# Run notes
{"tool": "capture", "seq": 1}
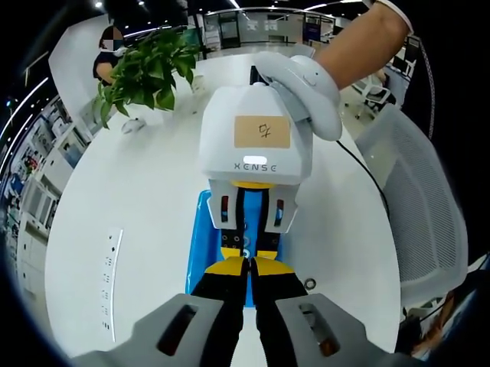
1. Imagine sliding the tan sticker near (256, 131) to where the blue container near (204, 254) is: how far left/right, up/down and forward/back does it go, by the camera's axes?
2.8 inches left; 5.3 inches down; 6.2 inches forward
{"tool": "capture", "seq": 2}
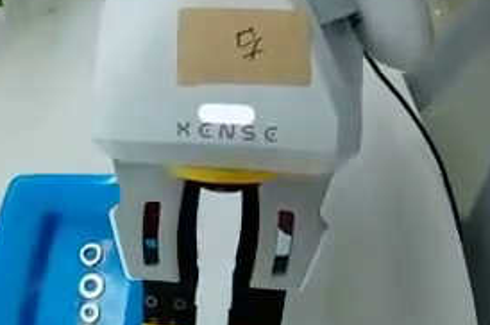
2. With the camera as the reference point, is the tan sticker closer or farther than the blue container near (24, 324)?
closer
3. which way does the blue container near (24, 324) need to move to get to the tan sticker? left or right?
right
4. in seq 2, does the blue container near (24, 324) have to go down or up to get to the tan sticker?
up
